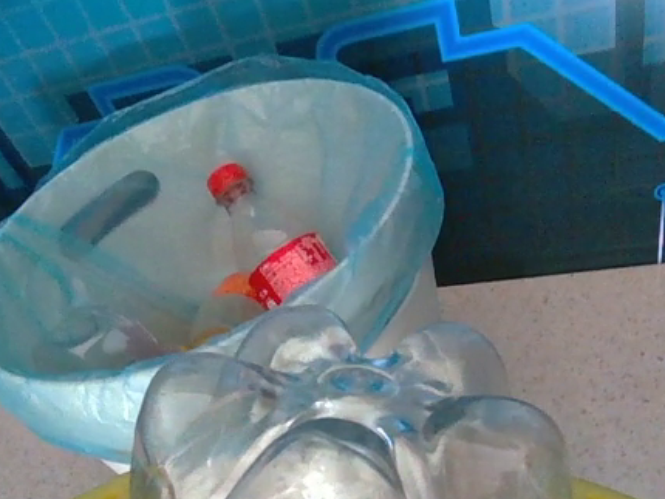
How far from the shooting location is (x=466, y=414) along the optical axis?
7.1cm

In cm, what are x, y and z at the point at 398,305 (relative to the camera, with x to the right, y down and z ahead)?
(3.1, 2.6, 28.3)

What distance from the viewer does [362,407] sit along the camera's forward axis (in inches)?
2.85

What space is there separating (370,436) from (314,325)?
3.0cm

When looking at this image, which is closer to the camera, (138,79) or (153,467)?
(153,467)

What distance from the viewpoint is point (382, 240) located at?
26.2 cm

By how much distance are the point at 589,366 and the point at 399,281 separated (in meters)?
0.326

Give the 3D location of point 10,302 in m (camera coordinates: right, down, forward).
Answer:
(-0.186, 0.031, 0.351)

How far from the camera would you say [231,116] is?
0.438 meters

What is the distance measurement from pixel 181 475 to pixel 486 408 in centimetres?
3.7

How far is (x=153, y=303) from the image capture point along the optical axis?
46.8 centimetres

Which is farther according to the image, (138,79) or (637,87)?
(138,79)

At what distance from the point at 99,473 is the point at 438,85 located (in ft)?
1.612

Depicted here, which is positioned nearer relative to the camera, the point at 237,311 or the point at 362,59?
the point at 237,311

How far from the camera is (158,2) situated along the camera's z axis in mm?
508

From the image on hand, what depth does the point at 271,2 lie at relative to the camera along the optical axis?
1.618 feet

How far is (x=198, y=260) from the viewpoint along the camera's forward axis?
0.488 metres
